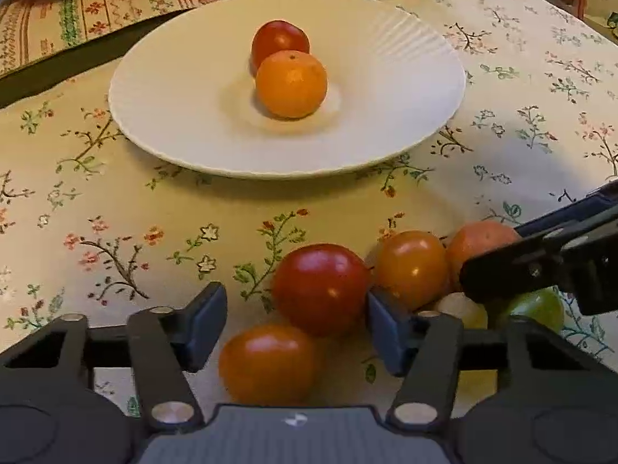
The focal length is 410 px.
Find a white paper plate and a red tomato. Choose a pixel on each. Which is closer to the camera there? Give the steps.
White paper plate: at (183, 90), depth ≈ 24.8 cm
Red tomato: at (321, 282), depth ≈ 14.9 cm
Comparison: 14.9 < 24.8
Answer: red tomato
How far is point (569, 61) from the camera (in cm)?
31.5
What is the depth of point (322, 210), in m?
0.202
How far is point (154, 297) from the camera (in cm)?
17.3
